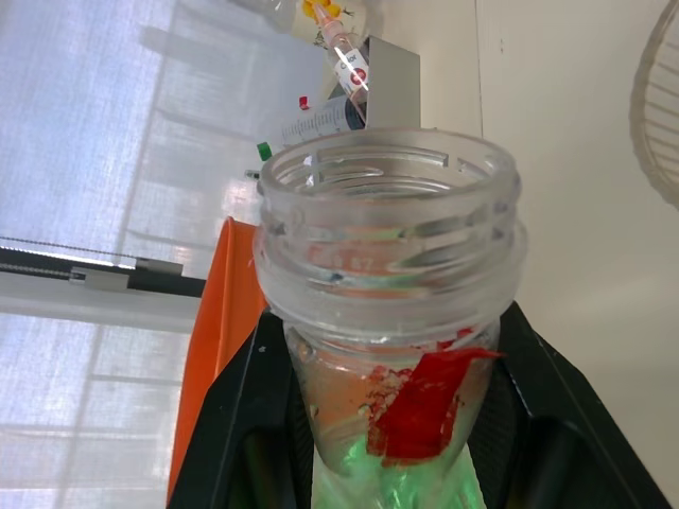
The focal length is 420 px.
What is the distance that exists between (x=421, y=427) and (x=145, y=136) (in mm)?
802

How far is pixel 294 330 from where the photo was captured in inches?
2.54

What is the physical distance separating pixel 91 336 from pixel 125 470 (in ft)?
0.649

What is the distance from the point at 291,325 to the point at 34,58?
0.879 metres

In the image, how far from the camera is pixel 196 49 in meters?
0.822

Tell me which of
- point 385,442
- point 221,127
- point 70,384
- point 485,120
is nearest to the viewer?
point 385,442

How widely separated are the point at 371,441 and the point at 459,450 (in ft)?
0.051

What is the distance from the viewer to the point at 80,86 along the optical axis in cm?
72.0

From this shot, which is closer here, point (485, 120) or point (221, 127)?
point (485, 120)

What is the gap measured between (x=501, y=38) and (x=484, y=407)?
294 mm

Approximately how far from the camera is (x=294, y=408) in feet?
0.205

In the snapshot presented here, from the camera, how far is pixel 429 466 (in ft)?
0.215

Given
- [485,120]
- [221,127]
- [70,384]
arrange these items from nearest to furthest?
[485,120], [70,384], [221,127]

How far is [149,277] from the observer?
25.92 inches

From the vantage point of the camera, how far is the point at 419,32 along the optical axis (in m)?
0.410

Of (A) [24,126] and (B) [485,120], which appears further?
(A) [24,126]

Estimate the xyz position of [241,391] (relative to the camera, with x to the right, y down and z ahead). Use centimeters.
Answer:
(-1.4, 2.0, 6.2)

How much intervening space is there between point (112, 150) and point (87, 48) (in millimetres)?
200

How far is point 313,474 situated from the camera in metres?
0.071

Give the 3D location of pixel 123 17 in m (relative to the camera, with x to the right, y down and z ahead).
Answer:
(-0.401, -0.444, 0.779)

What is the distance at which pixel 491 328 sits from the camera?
0.211 feet

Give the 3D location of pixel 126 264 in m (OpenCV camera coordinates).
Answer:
(-0.339, 0.016, 0.671)

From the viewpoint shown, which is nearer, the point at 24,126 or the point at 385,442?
the point at 385,442
